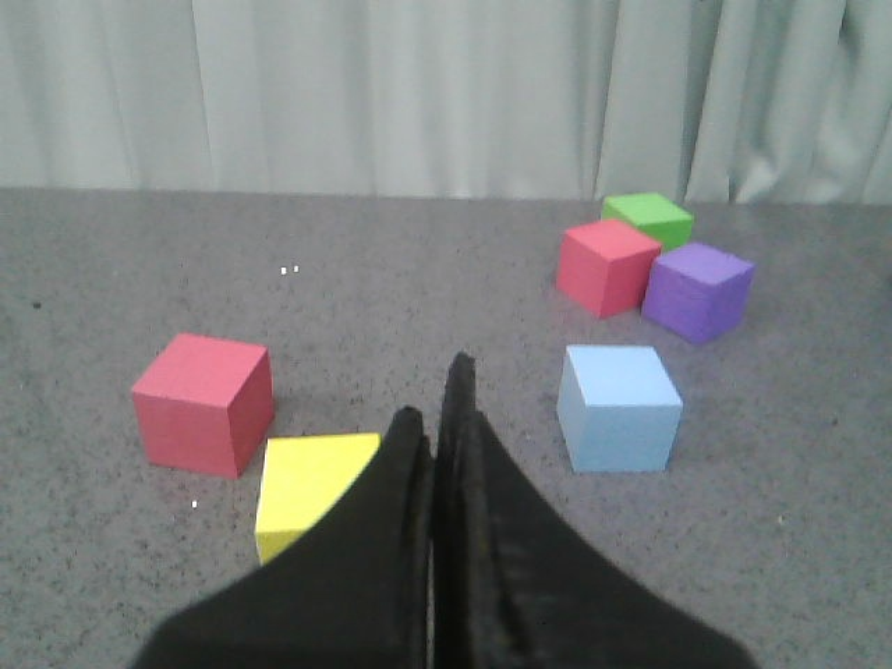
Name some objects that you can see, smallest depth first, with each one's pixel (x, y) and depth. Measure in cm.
1. yellow cube: [303, 478]; 34.9 cm
2. red cube: [204, 404]; 39.4 cm
3. light blue cube: [619, 409]; 41.3 cm
4. purple cube: [698, 291]; 54.6 cm
5. red cube: [605, 265]; 56.8 cm
6. green cube: [654, 215]; 64.1 cm
7. white curtain: [718, 101]; 75.4 cm

